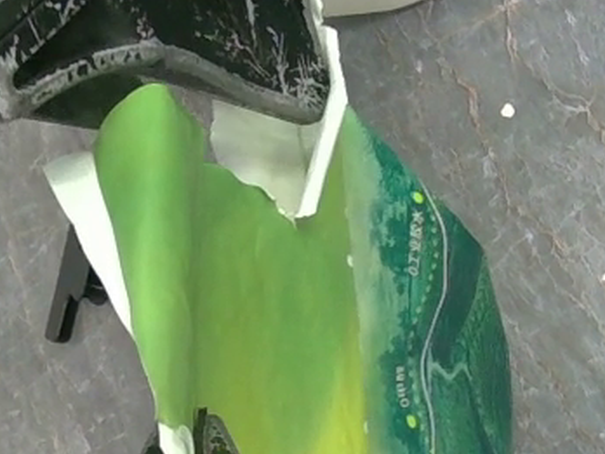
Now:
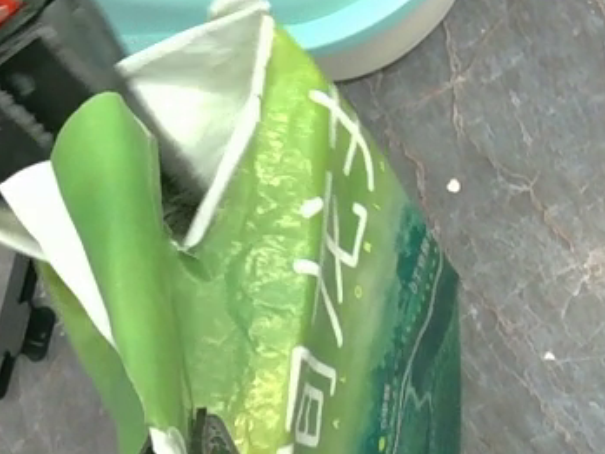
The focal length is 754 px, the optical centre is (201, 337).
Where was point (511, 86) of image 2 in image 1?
[567, 4]
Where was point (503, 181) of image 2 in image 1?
[559, 103]
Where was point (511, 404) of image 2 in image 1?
[569, 326]
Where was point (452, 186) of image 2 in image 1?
[506, 111]
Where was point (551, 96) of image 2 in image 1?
out of view
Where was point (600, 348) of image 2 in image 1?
out of view
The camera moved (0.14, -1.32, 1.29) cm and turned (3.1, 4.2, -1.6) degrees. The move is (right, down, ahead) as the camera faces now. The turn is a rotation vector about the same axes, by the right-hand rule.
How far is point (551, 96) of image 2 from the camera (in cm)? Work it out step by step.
Match in image 1: out of view, so can't triangulate
Depth ≈ 37.0 cm
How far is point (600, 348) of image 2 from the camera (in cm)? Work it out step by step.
Match in image 1: out of view, so can't triangulate
Depth ≈ 34.7 cm
